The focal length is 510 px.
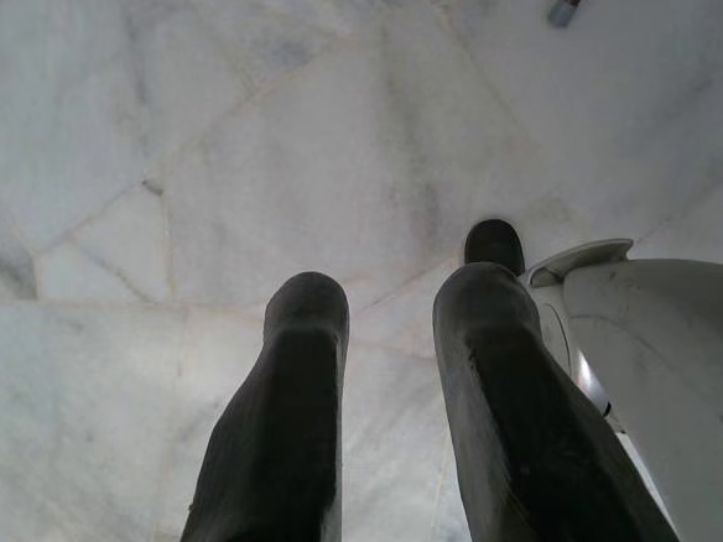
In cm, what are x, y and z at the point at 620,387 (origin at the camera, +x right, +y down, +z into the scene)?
(10.4, 4.7, 20.3)

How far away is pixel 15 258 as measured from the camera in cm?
67.4

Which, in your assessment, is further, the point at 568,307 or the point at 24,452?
the point at 24,452

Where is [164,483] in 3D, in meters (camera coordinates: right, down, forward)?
(-0.266, 0.286, 0.676)

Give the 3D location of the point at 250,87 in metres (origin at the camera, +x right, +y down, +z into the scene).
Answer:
(-0.135, -0.224, 0.620)

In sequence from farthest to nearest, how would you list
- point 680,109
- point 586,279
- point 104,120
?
point 104,120, point 680,109, point 586,279

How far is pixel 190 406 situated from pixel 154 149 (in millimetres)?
335

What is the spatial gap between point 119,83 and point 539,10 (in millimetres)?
514

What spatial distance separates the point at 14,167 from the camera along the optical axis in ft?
2.177

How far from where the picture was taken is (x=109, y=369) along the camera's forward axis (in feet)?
2.205

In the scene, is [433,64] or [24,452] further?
[24,452]

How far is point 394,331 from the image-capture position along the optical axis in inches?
24.54

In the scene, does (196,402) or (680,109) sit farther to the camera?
(196,402)

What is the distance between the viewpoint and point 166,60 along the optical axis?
24.75 inches

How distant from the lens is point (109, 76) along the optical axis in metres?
0.637

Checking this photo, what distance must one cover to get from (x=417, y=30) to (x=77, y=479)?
737 mm

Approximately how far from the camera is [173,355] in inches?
25.96

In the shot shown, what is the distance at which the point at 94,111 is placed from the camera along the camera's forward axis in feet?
2.110

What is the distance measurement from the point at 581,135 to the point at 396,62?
229 millimetres

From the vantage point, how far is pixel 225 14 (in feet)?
2.029

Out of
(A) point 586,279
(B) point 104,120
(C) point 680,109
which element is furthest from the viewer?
(B) point 104,120

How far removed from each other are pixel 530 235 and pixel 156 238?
46.4 centimetres

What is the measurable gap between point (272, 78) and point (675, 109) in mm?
465
